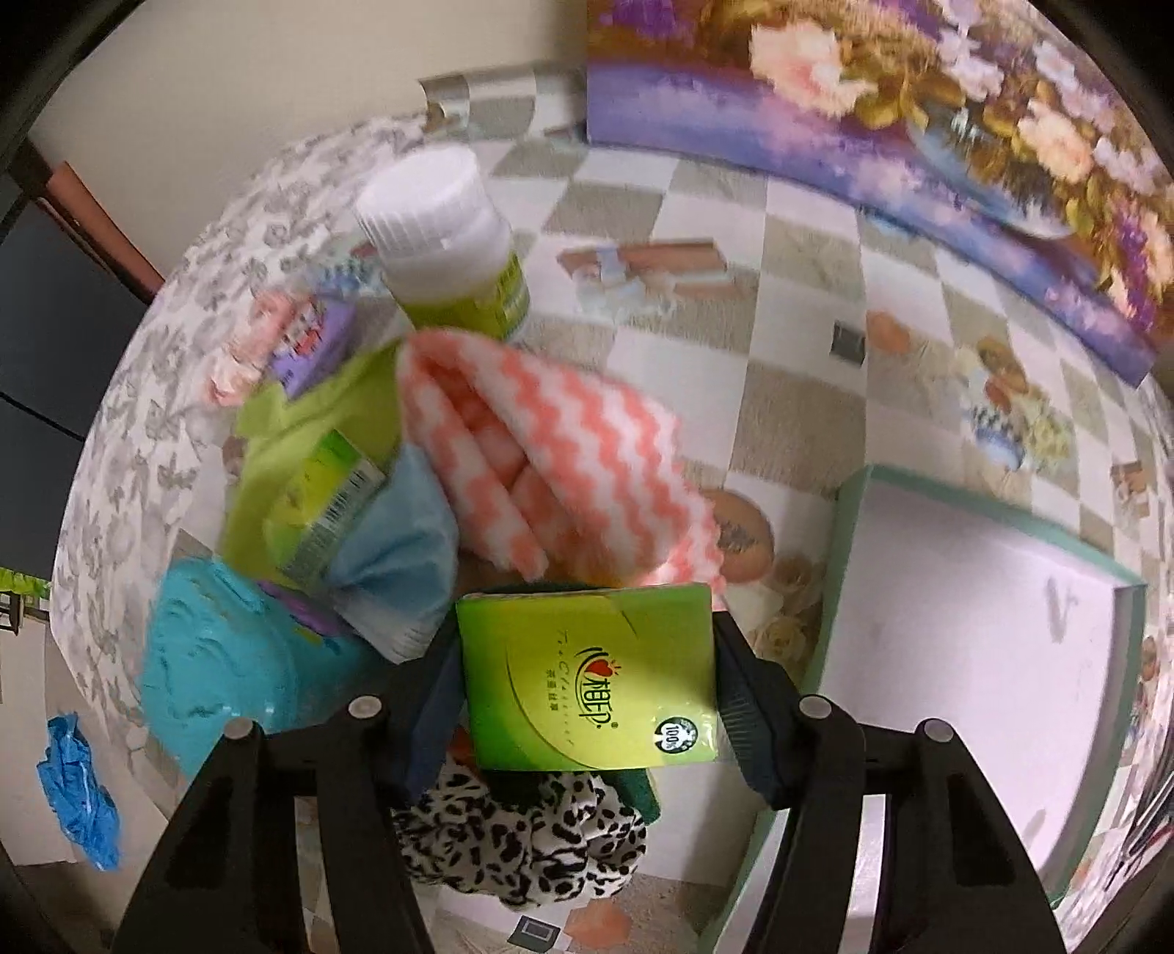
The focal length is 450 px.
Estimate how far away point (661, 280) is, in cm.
22.3
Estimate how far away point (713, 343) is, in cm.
20.9
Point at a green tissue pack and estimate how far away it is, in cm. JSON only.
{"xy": [580, 680], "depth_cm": 9.9}
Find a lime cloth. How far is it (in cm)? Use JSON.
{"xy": [356, 405], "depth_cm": 21.5}
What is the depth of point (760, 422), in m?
0.196
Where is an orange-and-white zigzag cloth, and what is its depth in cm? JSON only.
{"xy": [556, 465], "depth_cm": 14.3}
